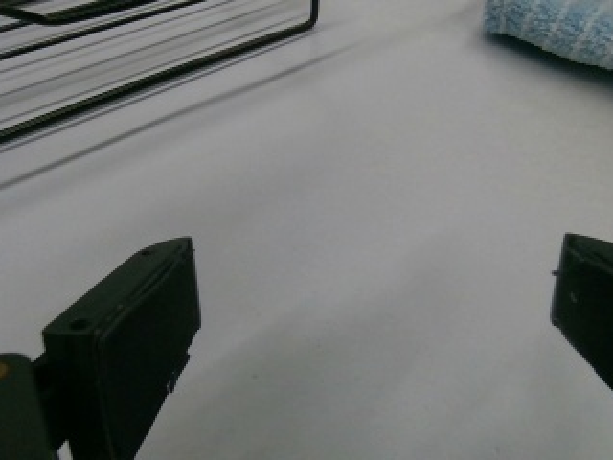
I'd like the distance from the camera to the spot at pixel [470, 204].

16.3 centimeters

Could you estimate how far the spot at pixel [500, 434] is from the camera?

11.6 centimeters

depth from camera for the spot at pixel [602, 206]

16.1 centimeters

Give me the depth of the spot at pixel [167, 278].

7.9 centimeters

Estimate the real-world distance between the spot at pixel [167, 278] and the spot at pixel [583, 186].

16.9 centimeters

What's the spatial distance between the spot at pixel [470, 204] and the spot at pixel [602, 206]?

5.5 centimeters

